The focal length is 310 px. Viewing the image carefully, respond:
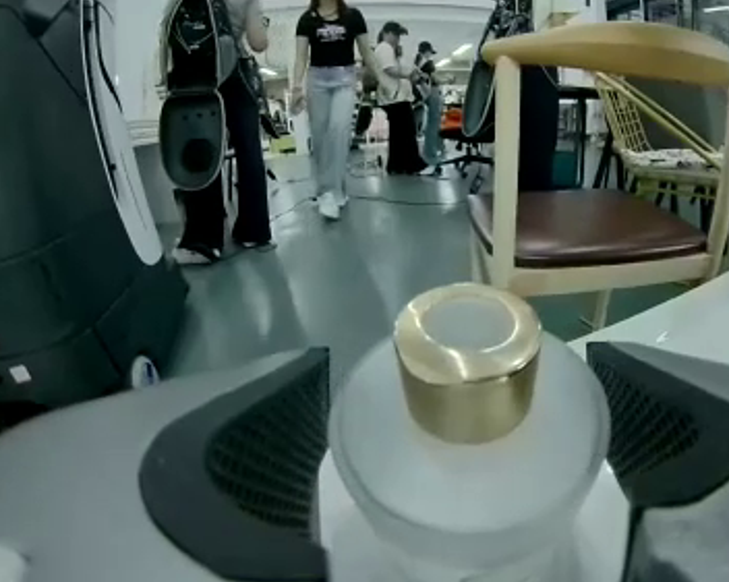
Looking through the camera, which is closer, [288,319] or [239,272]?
[288,319]

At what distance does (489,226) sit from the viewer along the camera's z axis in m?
0.443

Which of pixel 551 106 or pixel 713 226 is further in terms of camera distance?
pixel 551 106

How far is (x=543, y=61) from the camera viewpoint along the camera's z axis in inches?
8.31

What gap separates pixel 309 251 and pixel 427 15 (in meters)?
5.312

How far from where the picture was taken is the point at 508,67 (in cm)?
23.7

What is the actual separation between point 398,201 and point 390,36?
168.9 centimetres

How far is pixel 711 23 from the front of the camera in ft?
4.279

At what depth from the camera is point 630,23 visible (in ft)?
0.464

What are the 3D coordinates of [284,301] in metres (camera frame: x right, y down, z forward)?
(-0.307, 0.044, 1.290)

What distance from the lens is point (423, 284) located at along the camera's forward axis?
1258 millimetres

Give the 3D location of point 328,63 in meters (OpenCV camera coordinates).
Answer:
(-0.319, -1.382, 1.686)

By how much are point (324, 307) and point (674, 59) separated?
1.202 m

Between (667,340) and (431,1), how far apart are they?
633.2 cm

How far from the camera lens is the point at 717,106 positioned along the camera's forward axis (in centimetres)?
41.8

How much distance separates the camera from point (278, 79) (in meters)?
4.771

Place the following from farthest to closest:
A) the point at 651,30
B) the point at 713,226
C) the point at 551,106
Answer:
the point at 551,106 > the point at 713,226 > the point at 651,30
